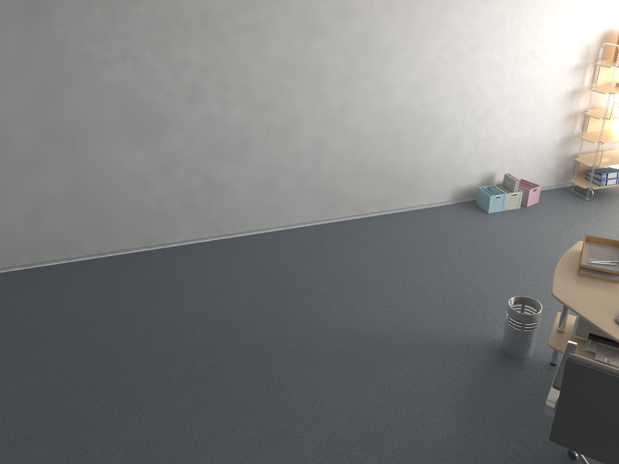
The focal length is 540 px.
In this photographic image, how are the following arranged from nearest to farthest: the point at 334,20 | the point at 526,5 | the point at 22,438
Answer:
the point at 22,438 → the point at 334,20 → the point at 526,5

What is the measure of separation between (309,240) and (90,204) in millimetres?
2023

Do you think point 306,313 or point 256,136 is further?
point 256,136

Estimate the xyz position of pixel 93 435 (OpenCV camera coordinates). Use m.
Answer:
(-1.27, 1.20, 3.17)

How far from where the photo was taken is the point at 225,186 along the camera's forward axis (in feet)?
16.6

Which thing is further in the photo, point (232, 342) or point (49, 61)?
point (49, 61)

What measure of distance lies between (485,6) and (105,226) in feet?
13.2

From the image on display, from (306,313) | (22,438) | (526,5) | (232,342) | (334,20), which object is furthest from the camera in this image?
(526,5)

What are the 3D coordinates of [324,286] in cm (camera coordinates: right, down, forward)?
(13, 45, 445)

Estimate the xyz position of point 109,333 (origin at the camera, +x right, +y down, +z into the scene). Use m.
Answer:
(-1.50, 0.76, 4.02)

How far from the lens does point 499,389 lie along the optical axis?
3.36m

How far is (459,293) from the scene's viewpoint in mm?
4287

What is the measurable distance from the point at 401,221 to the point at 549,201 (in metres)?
1.67

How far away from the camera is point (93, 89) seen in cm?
439

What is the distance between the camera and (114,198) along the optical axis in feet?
15.9

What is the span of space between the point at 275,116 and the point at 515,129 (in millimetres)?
2541

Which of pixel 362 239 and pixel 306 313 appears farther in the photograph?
pixel 362 239

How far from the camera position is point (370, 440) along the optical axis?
3.05 m

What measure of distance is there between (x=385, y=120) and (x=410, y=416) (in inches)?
115

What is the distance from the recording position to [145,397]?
11.2ft

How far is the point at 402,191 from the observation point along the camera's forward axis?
5561mm

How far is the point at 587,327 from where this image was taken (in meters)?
3.26

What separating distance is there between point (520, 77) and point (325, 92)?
2.00 m
